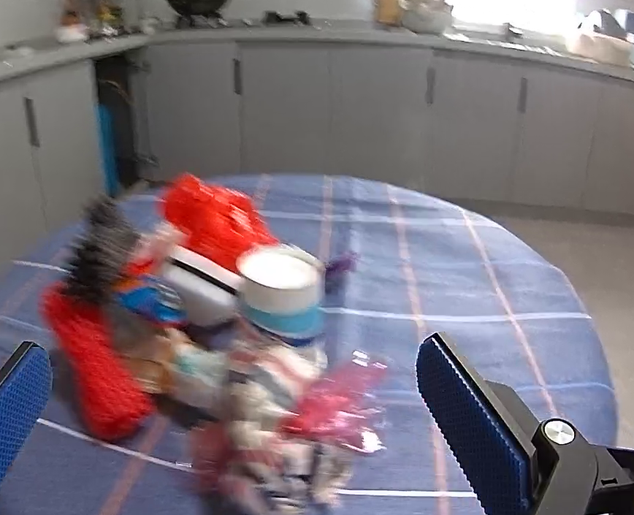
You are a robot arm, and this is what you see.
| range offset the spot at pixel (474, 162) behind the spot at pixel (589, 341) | 1.56m |
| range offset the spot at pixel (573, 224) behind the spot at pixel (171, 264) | 1.72m |
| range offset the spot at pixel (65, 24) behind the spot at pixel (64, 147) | 0.55m |
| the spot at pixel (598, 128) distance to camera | 1.77m |
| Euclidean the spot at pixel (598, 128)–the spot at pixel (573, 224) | 0.48m |
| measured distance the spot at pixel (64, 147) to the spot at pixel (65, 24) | 1.11m |
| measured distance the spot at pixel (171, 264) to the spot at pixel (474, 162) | 1.87m |
